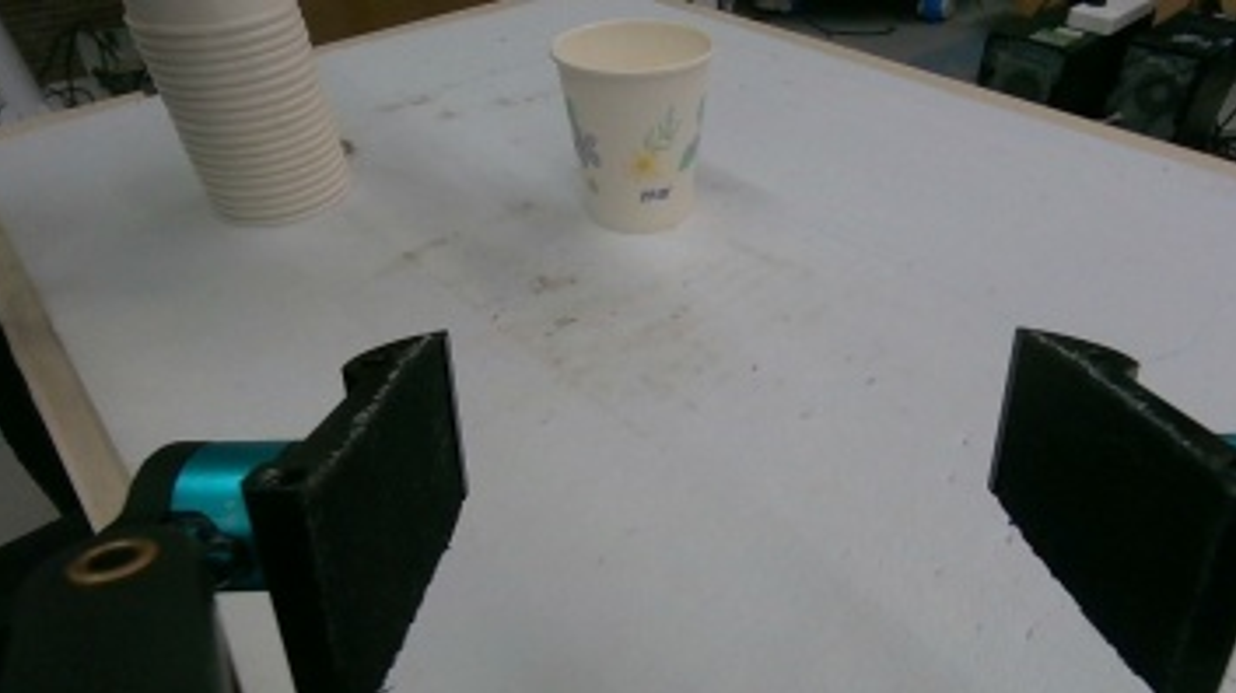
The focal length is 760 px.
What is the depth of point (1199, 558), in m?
0.073
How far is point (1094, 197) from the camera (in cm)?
39.3
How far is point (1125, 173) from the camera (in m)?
0.412
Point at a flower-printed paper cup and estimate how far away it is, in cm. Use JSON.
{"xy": [639, 89], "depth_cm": 32.3}
